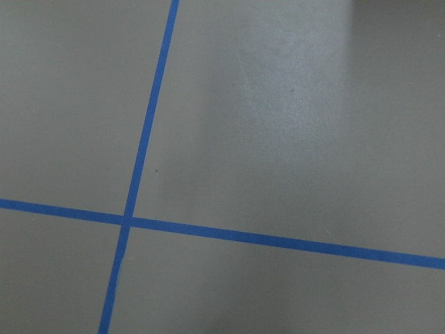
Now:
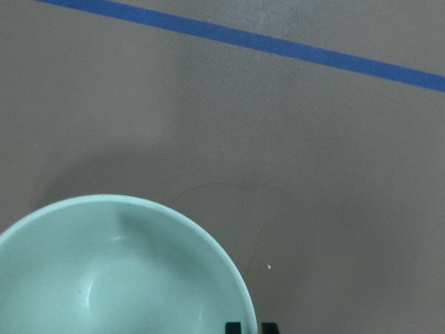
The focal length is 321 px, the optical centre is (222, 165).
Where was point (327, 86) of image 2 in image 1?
[381, 275]
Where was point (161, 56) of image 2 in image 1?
[266, 264]
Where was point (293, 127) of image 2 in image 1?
[361, 307]
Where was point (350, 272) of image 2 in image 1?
out of view
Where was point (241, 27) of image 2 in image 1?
[315, 239]
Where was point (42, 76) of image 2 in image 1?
[191, 284]
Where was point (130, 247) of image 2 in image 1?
out of view
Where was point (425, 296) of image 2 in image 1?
out of view
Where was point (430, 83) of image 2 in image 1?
out of view
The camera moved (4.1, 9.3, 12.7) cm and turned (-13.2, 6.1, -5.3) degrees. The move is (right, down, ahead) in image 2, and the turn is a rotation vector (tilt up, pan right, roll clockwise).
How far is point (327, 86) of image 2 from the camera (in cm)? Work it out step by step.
Match in image 1: (381, 275)
Lens distortion: small
Without the rotation = (381, 275) rotated by (13.2, -6.1, 5.3) degrees = (327, 205)
Shift in y = 205 - 86 = 119 px
Pixels from centre = 205 - 165 = 40 px
Depth = (focal length * move down - pixels from centre * move ahead) / shift = (321 * 9.3 - 40 * 12.7) / 119 = (2985.3 - 508) / 119 = 2477.3 / 119 = 20.8 cm
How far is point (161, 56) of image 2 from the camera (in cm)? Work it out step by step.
Match in image 1: (266, 264)
Lens distortion: small
Without the rotation = (266, 264) rotated by (13.2, -6.1, 5.3) degrees = (225, 189)
Shift in y = 189 - 56 = 133 px
Pixels from centre = 189 - 165 = 24 px
Depth = (focal length * move down - pixels from centre * move ahead) / shift = (321 * 9.3 - 24 * 12.7) / 133 = (2985.3 - 304.8) / 133 = 2680.5 / 133 = 20.2 cm
